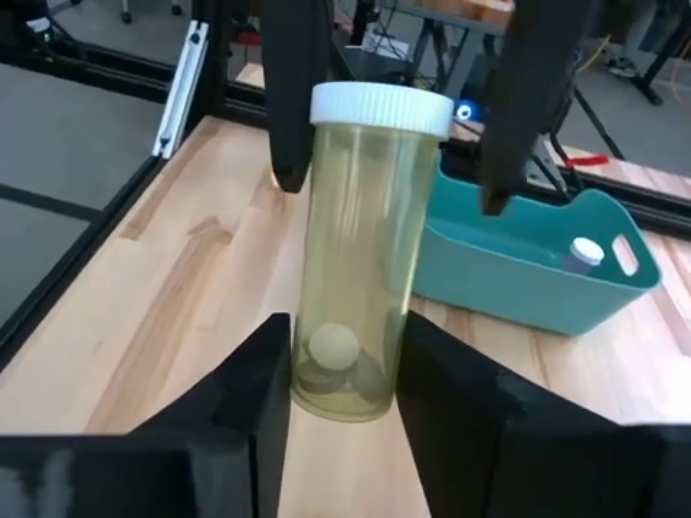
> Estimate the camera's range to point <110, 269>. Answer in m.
I'd estimate 0.354m.
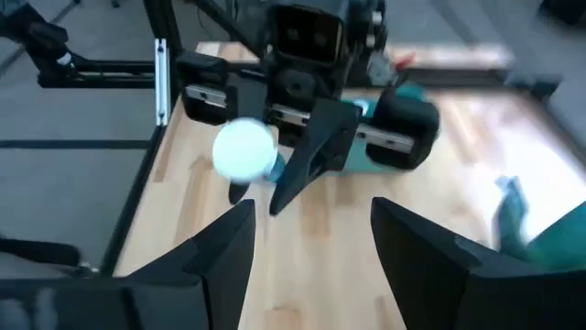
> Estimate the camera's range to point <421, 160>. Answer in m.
I'd estimate 0.209m.
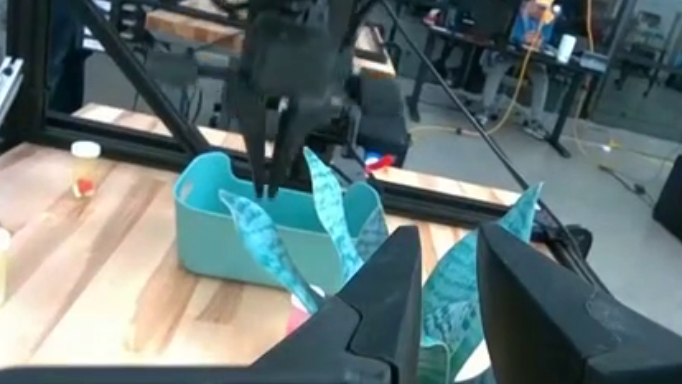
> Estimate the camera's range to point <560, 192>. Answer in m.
I'd estimate 3.487m.
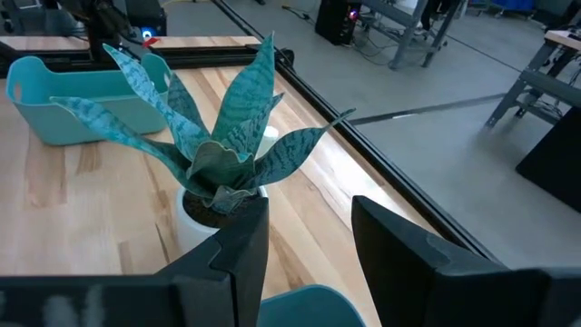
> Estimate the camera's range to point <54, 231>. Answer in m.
I'd estimate 0.329m.
